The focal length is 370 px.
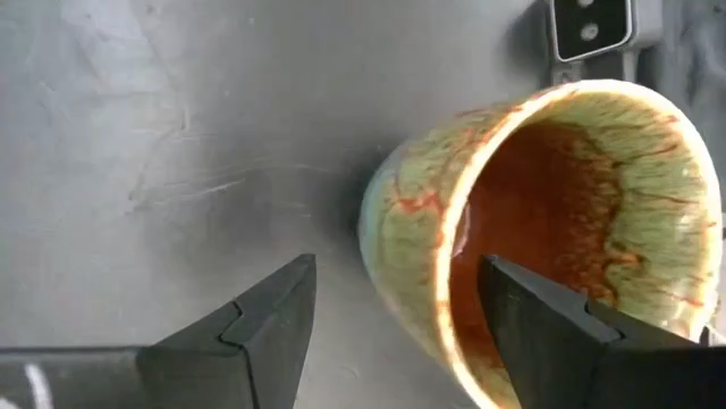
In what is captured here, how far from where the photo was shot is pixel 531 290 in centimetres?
7.8

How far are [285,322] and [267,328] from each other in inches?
0.39

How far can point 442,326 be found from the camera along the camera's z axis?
86mm

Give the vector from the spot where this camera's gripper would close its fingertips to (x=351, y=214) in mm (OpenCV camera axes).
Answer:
(-18, -16, 82)

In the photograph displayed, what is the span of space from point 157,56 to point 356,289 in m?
0.143

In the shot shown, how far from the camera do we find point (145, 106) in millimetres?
155

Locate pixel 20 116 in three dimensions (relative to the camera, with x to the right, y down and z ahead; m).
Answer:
(-0.133, -0.036, 0.141)

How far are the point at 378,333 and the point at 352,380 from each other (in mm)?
29

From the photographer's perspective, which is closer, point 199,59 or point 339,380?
point 199,59

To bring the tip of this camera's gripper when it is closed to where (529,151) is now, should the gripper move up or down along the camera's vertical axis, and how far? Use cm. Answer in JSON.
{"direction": "up", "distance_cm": 4.2}

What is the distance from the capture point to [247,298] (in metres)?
0.075

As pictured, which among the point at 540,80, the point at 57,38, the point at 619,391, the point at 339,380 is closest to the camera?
the point at 619,391

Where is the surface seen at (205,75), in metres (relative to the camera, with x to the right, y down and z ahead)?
(-0.071, -0.059, 0.162)

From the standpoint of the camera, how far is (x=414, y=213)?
3.93 inches

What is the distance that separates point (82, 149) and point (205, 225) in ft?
0.186

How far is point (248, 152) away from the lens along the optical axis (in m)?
0.171

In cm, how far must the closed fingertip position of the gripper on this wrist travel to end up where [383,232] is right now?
1.4

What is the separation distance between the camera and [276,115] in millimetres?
174

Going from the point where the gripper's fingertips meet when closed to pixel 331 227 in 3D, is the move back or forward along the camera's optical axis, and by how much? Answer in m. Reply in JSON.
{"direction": "forward", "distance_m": 0.079}

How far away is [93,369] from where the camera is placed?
0.115 ft

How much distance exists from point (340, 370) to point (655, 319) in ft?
0.472

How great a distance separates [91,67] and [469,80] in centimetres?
18.1

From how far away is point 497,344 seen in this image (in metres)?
0.094

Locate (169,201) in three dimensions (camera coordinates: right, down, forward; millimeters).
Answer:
(-87, -3, 162)

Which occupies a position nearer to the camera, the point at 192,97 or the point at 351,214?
the point at 192,97

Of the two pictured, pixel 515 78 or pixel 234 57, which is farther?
pixel 515 78

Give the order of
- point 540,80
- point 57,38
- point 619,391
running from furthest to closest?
point 540,80 > point 57,38 > point 619,391
